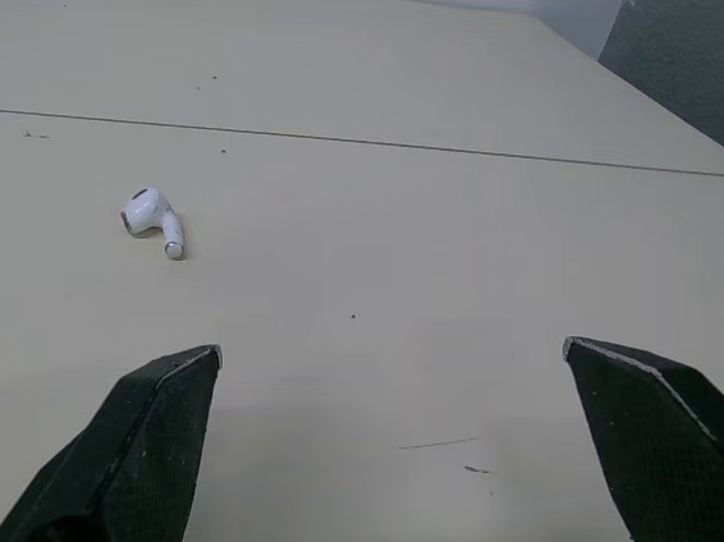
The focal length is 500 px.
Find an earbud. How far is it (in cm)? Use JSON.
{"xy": [147, 211], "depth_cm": 17.4}
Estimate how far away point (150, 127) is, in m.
0.242
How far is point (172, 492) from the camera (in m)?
0.076
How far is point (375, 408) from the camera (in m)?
0.138
